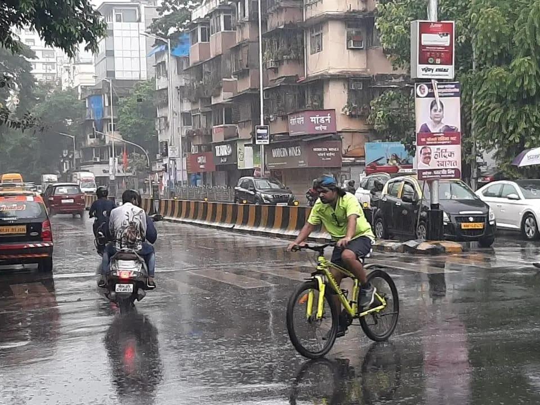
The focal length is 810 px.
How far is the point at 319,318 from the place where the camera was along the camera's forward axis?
7.31 m

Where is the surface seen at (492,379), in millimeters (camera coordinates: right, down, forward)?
(1742, 1385, 6339)

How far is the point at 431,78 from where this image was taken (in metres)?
17.8

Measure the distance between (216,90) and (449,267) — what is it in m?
49.0

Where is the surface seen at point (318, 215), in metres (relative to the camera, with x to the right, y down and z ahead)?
(0.48, 0.12, 7.93)

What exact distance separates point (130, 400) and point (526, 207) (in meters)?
16.3

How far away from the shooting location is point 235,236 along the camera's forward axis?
24943 millimetres

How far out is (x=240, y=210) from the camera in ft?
91.6

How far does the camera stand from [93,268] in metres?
16.8

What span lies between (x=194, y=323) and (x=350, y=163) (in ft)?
120

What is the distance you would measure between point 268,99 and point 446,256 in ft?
123

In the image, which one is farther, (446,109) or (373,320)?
(446,109)

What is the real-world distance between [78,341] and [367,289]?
3136mm

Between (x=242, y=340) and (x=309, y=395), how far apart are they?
230 centimetres

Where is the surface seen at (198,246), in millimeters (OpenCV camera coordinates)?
(-1865, 1143, 21362)

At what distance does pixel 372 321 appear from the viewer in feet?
26.2

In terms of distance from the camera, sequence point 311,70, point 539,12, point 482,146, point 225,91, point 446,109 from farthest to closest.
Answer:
1. point 225,91
2. point 311,70
3. point 482,146
4. point 539,12
5. point 446,109

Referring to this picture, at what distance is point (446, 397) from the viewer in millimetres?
5866

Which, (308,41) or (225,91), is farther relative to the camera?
(225,91)

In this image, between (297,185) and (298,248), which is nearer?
(298,248)

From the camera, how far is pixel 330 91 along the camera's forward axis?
44.7 m

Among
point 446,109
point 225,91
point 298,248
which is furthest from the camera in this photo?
point 225,91

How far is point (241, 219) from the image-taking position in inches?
1095
